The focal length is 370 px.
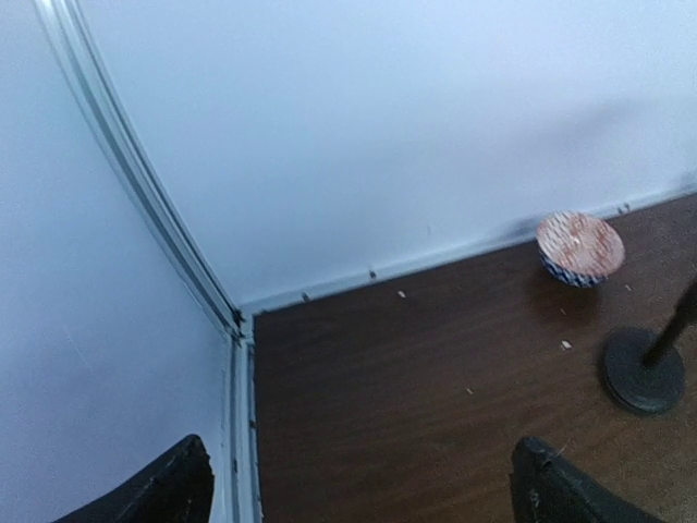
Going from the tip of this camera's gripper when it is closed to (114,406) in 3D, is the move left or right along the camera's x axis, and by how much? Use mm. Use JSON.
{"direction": "left", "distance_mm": 195}

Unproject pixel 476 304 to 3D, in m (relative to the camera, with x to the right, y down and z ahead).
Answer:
(0.145, 0.039, 0.433)

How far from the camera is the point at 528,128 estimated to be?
414 millimetres

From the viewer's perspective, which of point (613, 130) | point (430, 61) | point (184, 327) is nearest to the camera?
point (430, 61)

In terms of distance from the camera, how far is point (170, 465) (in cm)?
7.3

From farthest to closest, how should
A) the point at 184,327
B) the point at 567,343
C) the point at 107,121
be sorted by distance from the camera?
the point at 184,327
the point at 567,343
the point at 107,121

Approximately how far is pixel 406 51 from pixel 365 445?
1.317 ft

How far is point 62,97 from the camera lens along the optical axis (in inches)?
9.14

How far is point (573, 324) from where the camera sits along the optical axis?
381 millimetres

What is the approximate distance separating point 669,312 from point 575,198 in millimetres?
231

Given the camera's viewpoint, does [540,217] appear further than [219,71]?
Yes

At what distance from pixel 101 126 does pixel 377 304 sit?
38.2cm

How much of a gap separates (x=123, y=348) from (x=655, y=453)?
0.513 metres

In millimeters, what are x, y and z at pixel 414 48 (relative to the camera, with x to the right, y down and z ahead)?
(58, -232, 330)

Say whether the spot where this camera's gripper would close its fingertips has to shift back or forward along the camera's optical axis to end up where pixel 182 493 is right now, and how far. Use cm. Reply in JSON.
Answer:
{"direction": "back", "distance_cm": 1.8}

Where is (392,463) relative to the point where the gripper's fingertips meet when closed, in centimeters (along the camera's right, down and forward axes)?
(3.2, 13.0, 22.5)

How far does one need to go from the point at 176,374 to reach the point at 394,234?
323 mm

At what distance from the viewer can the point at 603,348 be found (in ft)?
1.140

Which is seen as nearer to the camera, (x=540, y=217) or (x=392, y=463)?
(x=392, y=463)

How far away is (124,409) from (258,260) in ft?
0.891

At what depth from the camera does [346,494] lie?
0.995 feet

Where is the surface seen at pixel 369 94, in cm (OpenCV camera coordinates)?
(1.2, -18.9, 35.8)

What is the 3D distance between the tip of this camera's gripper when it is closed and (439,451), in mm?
265

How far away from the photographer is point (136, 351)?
29.1cm

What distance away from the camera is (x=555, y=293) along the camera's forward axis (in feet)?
1.370

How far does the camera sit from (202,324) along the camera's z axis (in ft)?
1.441

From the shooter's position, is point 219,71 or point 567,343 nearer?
point 219,71
